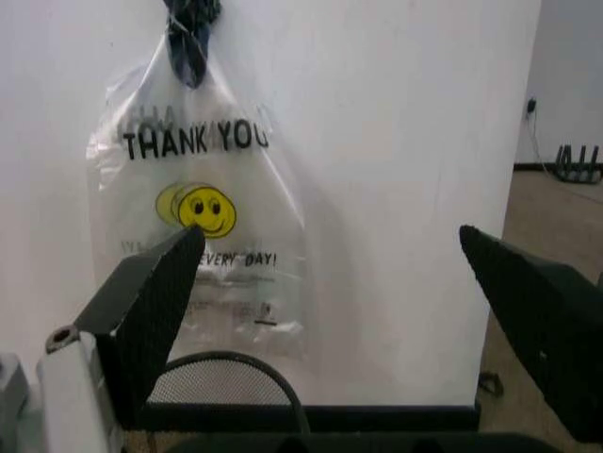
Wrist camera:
Need the farther of the spot at pixel column 403, row 394 and the spot at pixel column 366, row 80 from the camera.
Answer: The spot at pixel column 403, row 394.
Does the gap between the lens and the spot at pixel column 399, row 281 exceed 330 millimeters? (yes/no)
Answer: Yes.
From the camera's point of view, is the spot at pixel column 507, row 400 or the spot at pixel column 442, row 279 farther away?
Answer: The spot at pixel column 507, row 400.
